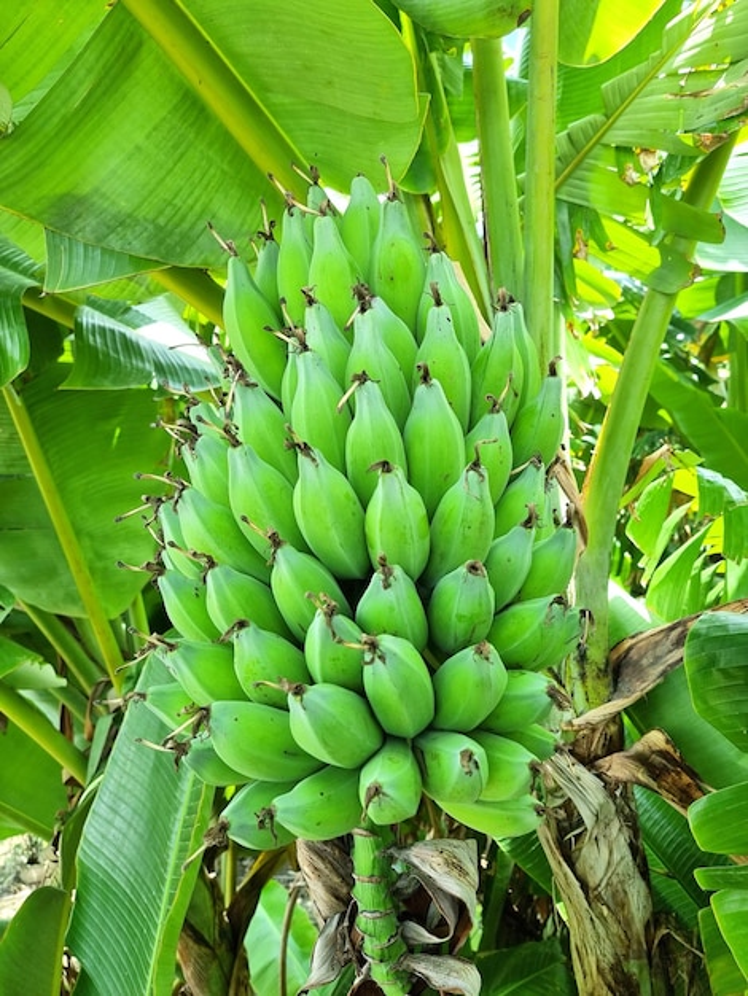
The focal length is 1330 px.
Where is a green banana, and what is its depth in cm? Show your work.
Location: (433, 441)
Opposite edges: (427, 365), (433, 513)
Size in pixels = √((433 - 427)² + (513 - 365)²) = 148 px
Real size ≈ 11.4 cm
Distance = focal length × real size / size in pixels = 1330 × 11.4 / 148 = 102.4 cm
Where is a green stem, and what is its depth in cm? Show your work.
Location: (621, 452)
Opposite edges: (578, 710), (726, 142)
Size in pixels = √((726 - 578)² + (710 - 142)²) = 587 px
Real size ≈ 63.3 cm
Distance = focal length × real size / size in pixels = 1330 × 63.3 / 587 = 143.4 cm
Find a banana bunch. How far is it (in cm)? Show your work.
Location: (366, 540)
Opposite edges: (362, 177), (366, 817)
Size in pixels = √((366 - 362)² + (817 - 177)²) = 640 px
Real size ≈ 49.2 cm
Distance = focal length × real size / size in pixels = 1330 × 49.2 / 640 = 102.2 cm
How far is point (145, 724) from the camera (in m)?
1.402
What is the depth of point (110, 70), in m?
1.289
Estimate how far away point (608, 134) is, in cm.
158.1
